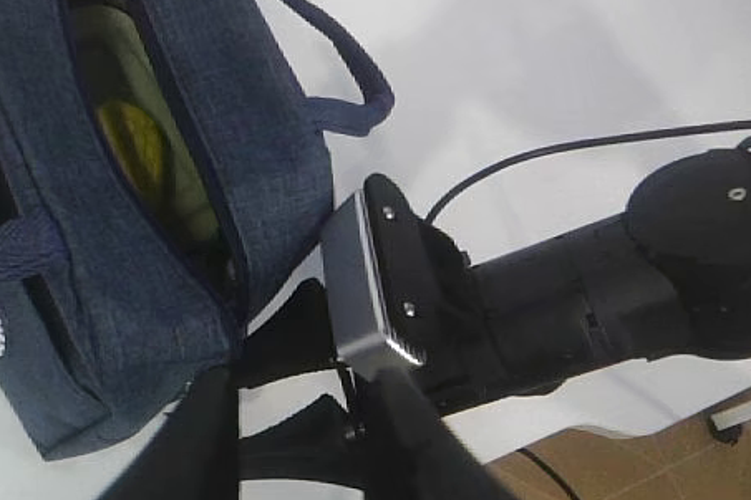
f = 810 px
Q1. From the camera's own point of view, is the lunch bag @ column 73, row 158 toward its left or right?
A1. Left.

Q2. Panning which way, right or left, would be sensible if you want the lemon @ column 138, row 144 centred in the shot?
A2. Left.

